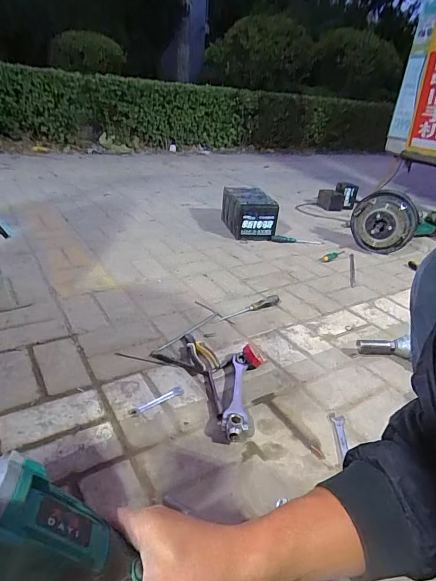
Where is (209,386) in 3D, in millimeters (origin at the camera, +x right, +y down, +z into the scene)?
(-18, 205, 800)

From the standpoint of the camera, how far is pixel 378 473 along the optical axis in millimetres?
324

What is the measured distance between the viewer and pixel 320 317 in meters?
1.10

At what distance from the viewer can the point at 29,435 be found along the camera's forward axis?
64.8 cm

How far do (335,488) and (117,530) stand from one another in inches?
7.46

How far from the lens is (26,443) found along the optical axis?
2.073ft

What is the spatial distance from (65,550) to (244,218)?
1410 mm

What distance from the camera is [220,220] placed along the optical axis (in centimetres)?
180.3

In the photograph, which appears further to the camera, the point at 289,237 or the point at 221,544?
the point at 289,237

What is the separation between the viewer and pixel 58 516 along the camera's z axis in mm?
241

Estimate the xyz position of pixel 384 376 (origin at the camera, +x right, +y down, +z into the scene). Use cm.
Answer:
(38.7, 20.0, 87.2)

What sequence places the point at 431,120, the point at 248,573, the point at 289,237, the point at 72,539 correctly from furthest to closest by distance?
the point at 431,120
the point at 289,237
the point at 248,573
the point at 72,539

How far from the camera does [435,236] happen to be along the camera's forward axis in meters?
1.79

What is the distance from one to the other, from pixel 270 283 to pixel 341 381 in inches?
18.81

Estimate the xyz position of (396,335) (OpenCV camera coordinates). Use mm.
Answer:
(499, 127, 1047)

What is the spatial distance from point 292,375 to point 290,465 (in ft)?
0.78

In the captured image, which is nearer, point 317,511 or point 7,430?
point 317,511

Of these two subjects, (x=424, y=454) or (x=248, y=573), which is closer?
(x=248, y=573)

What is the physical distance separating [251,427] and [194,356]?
224mm

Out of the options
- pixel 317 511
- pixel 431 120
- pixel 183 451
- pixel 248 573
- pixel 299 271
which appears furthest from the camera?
pixel 431 120

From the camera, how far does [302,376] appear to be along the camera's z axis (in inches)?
33.56

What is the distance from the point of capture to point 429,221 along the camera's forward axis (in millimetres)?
1782

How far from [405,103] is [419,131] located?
388 mm
